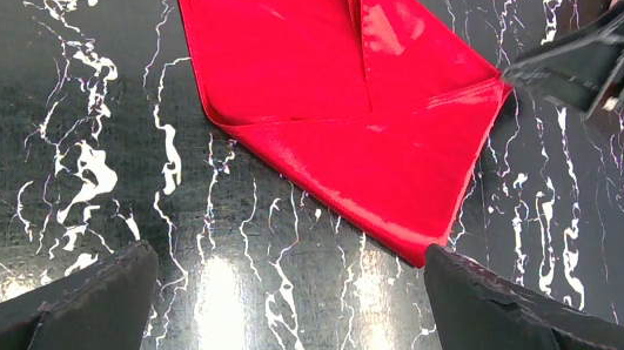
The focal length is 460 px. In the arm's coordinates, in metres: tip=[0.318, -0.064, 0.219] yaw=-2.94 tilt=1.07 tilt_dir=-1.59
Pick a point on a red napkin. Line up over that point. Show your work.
Red napkin: at (324, 67)
Where the gripper would land: (189, 260)
Error right in the image: about 0.106 m
Error up in the image: about 0.168 m
Image right, in the arm's axes = (cos(yaw), sin(yaw)) = (cos(-2.94), sin(-2.94)) = (-0.980, -0.200)
Image up, in the arm's axes = (-sin(yaw), cos(yaw)) = (0.200, -0.980)
Move = error right * image right + error up * image up = 0.106 * (-0.980, -0.200) + 0.168 * (0.200, -0.980) = (-0.070, -0.186) m
New position = tip + move = (0.318, -0.064) + (-0.070, -0.186) = (0.248, -0.250) m
Distance to move = sqrt((-0.070)^2 + (-0.186)^2) = 0.199 m
Lined up before the move (within 0.02 m)? 0.199 >= 0.02, so no
